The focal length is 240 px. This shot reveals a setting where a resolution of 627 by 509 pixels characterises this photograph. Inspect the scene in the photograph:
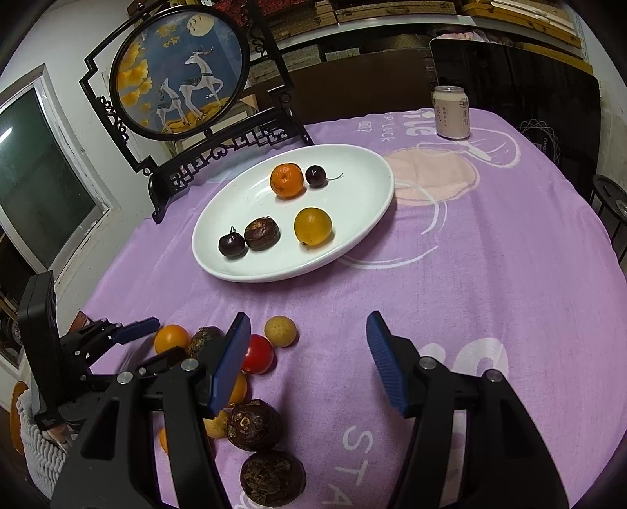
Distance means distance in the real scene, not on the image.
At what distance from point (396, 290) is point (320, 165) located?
23.6 cm

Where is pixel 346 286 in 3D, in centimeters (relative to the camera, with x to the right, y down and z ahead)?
(3.1, 2.7, 20.7)

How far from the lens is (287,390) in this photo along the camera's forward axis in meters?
0.16

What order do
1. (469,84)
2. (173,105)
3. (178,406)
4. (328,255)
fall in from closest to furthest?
1. (178,406)
2. (328,255)
3. (173,105)
4. (469,84)

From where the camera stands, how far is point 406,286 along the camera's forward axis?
186 mm

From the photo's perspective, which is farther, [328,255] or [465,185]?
[465,185]

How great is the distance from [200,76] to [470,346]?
0.57 meters

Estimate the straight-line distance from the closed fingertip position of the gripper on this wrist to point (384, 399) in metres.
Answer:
0.08

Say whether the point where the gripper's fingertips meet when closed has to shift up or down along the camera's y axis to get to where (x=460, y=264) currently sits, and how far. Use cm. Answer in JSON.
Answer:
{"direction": "up", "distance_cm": 2.9}

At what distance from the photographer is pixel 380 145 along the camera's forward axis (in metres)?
0.37

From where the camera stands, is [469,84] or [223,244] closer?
[223,244]

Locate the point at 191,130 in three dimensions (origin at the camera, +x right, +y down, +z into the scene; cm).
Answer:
(-25.0, -26.4, 41.4)

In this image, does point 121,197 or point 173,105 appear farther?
point 121,197

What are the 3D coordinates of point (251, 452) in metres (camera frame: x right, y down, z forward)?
(-0.043, 0.143, 0.128)

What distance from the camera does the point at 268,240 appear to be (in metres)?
0.26

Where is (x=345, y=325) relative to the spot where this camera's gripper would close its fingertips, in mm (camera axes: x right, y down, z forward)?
(27, 19, 53)

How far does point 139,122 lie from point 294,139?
36.2cm

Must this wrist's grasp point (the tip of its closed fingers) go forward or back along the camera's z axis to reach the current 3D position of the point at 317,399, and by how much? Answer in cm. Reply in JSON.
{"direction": "forward", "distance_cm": 1.9}

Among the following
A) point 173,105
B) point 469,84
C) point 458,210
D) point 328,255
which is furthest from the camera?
point 469,84

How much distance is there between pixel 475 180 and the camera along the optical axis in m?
0.24

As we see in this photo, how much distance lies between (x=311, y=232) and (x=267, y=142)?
35.9 centimetres

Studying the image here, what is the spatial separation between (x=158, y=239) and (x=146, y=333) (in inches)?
9.91

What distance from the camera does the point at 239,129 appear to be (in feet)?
1.46

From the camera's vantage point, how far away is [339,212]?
26.9 cm

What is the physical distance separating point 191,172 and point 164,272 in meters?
0.29

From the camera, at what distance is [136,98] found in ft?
1.04

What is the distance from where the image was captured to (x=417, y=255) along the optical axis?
7.97 inches
